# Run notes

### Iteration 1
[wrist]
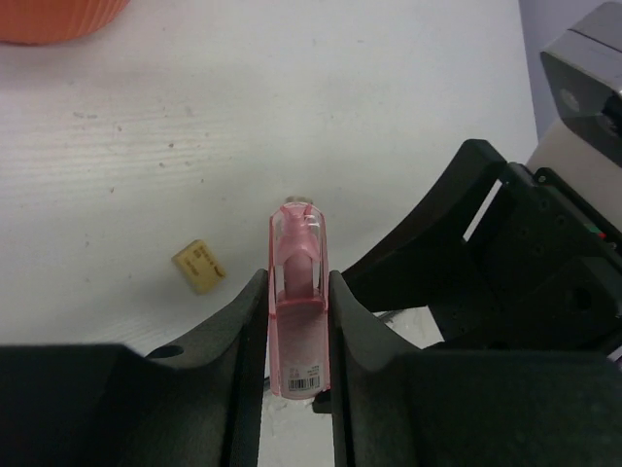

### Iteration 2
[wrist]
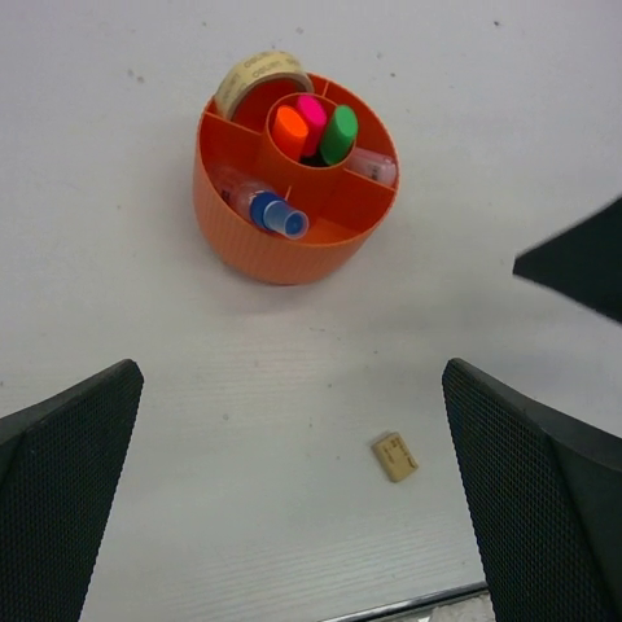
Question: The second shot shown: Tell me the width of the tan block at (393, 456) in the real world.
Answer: Approx. 2.5 centimetres.

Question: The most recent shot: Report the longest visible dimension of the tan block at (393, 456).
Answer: Approx. 3.6 centimetres.

